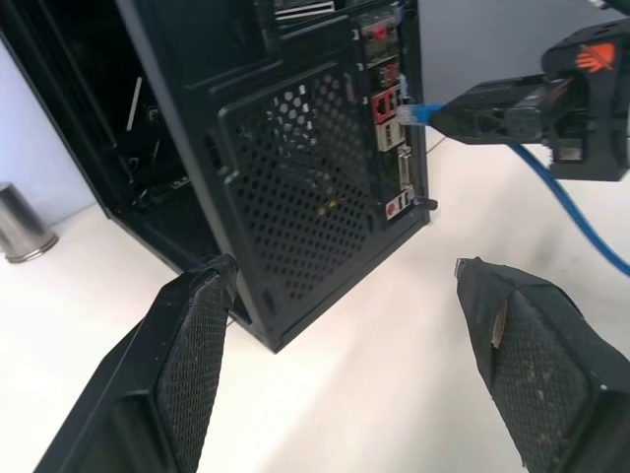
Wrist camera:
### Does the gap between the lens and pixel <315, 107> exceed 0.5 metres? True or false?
false

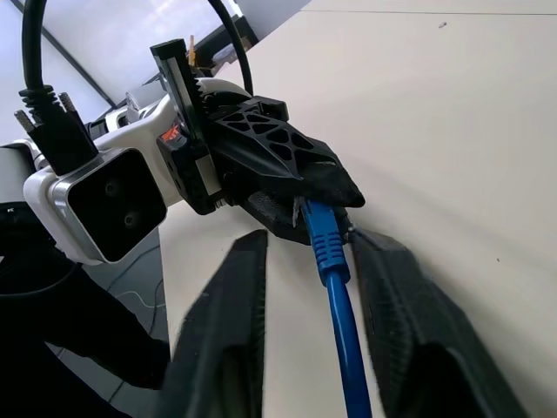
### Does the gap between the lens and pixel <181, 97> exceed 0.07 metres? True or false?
true

